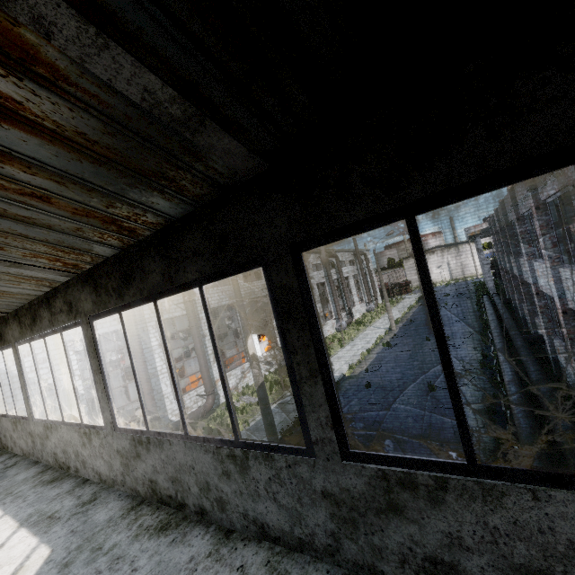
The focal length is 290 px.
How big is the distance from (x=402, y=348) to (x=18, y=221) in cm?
2480

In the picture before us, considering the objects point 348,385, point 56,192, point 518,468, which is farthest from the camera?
point 348,385

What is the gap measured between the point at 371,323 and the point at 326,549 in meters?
37.4

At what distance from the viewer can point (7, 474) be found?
5266mm

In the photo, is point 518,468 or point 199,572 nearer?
point 518,468

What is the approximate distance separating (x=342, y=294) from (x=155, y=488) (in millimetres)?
41167

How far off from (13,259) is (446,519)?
4565 mm

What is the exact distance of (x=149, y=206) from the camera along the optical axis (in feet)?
7.83

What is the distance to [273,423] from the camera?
12.0m

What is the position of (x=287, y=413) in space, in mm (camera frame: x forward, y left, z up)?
(16328, -26, -7169)

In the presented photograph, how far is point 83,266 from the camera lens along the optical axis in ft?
11.6

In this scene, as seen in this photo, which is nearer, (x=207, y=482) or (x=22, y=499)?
(x=207, y=482)

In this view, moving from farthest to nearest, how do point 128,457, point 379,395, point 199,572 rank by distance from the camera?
point 379,395
point 128,457
point 199,572

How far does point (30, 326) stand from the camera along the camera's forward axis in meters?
4.92

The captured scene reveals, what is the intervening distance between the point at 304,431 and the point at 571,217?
39.1 metres

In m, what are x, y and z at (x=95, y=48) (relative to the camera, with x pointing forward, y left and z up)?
(1.21, 0.81, 1.00)

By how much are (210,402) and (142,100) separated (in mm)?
19648

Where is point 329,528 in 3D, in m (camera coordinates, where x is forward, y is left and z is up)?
(2.09, -0.30, -1.76)

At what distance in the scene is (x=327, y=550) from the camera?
2125 millimetres

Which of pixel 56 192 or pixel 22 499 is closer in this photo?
pixel 56 192

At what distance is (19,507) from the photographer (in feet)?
13.2

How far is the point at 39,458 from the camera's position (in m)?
5.48

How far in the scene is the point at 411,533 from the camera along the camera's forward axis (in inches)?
69.6
